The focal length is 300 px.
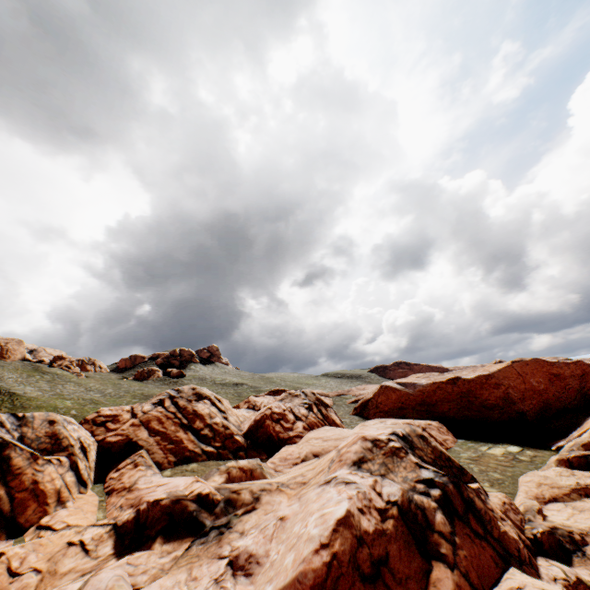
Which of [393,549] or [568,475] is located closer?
[393,549]

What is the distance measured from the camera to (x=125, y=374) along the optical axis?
7788cm

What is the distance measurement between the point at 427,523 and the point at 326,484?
16.1 feet

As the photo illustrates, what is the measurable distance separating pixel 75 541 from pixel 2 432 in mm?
10173

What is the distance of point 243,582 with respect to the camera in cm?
1231

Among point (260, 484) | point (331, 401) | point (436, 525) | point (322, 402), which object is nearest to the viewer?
point (436, 525)

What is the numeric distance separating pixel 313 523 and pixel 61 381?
66552 millimetres

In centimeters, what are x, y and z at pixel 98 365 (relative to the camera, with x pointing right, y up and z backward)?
(-5146, -1844, -7712)

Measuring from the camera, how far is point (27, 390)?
47.8 m

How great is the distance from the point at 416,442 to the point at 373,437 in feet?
9.97

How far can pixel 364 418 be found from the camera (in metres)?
47.9

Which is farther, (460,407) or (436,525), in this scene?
(460,407)

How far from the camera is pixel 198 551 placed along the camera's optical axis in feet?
48.8

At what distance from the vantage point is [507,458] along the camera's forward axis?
31.2 m

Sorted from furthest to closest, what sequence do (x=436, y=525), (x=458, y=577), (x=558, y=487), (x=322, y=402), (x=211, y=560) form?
1. (x=322, y=402)
2. (x=558, y=487)
3. (x=211, y=560)
4. (x=436, y=525)
5. (x=458, y=577)

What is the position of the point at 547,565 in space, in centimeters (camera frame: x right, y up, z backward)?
(1226, -1316, -1434)

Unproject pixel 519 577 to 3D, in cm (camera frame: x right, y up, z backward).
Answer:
(885, -1113, -1162)

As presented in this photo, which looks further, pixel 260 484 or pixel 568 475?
pixel 568 475

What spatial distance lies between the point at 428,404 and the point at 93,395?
2302 inches

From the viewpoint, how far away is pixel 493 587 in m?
11.4

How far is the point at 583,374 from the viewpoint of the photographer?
4688 cm

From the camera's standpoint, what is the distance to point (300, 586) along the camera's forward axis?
970 cm

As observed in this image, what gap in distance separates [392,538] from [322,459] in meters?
11.0
